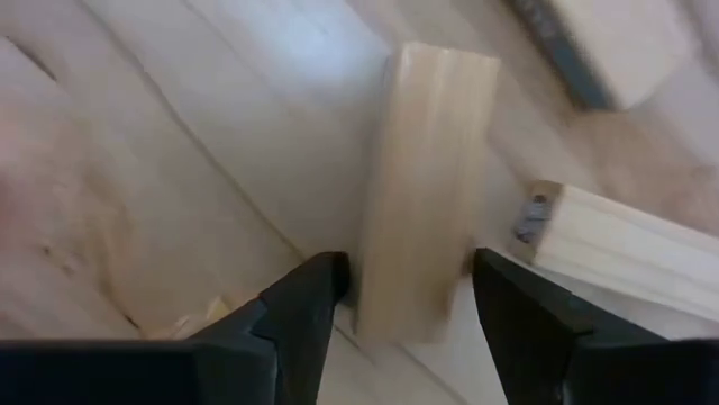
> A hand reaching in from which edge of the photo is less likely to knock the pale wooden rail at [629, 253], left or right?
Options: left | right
left
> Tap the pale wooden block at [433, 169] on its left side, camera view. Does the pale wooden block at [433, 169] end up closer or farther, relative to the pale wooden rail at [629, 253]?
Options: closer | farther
closer
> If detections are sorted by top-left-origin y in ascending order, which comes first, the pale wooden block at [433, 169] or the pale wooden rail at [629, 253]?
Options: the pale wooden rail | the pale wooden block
the pale wooden block
